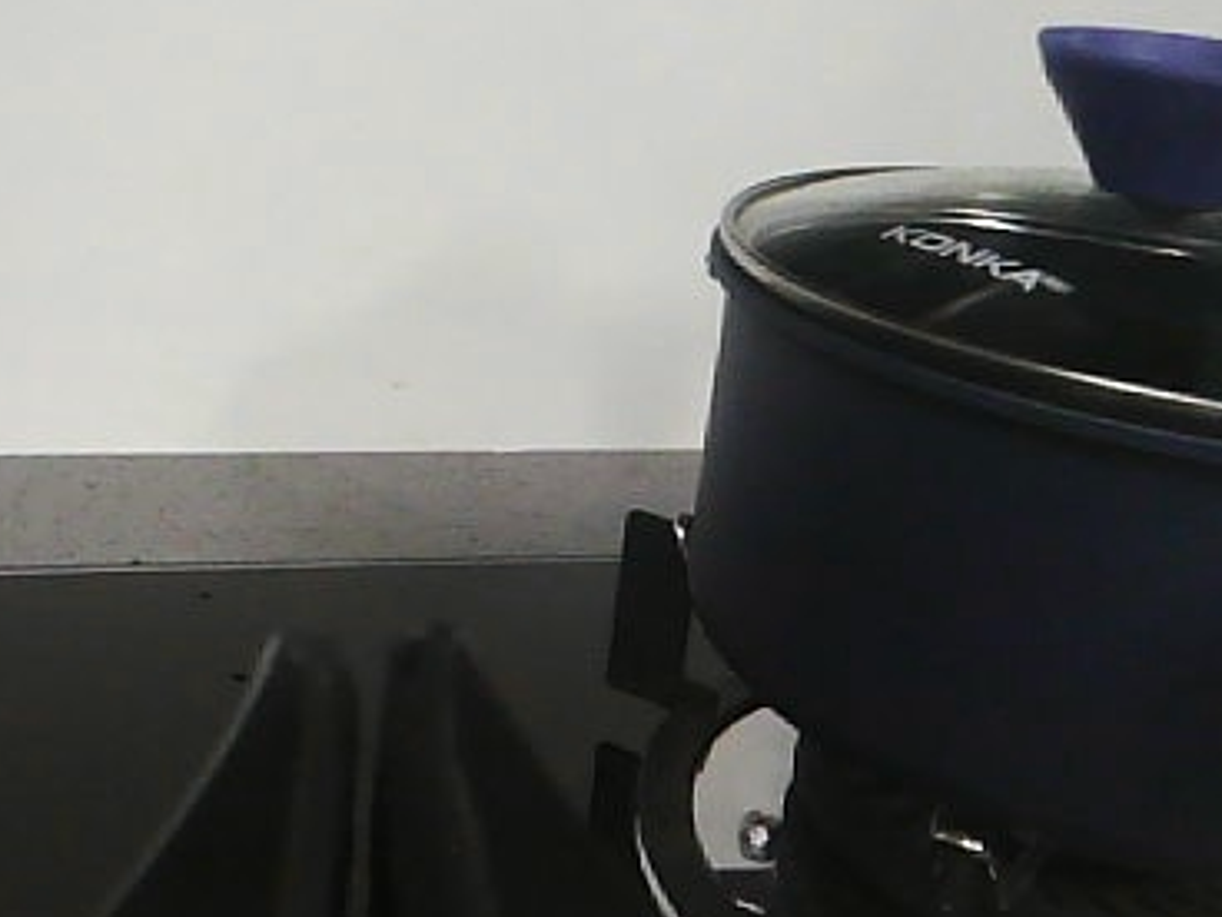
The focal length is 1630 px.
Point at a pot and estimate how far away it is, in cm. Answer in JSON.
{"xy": [1060, 533], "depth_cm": 27.2}
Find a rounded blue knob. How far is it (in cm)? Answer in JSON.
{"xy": [1187, 121], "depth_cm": 30.2}
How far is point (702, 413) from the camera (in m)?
0.62
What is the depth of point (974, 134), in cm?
60.7
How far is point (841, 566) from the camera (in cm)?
30.5
